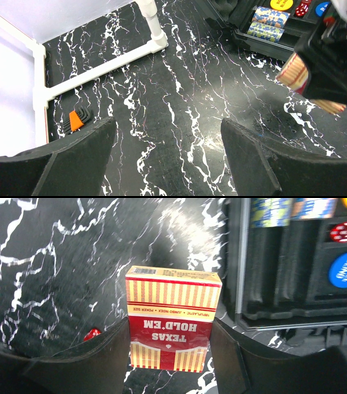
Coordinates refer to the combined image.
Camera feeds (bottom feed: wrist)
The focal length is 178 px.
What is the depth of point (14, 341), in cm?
26.3
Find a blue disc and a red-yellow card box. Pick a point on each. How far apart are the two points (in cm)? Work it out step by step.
Blue disc: pixel (338, 271), depth ≈ 23.4 cm
Red-yellow card box: pixel (172, 316), depth ≈ 13.0 cm
Gap across the image ≈ 22.7 cm
Depth gap = 23.4 - 13.0 = 10.4 cm
Total distance = √(gap across the image² + depth gap²) = √(22.7² + 10.4²) = 25.0 cm
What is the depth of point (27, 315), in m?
0.251
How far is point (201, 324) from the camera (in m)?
0.133
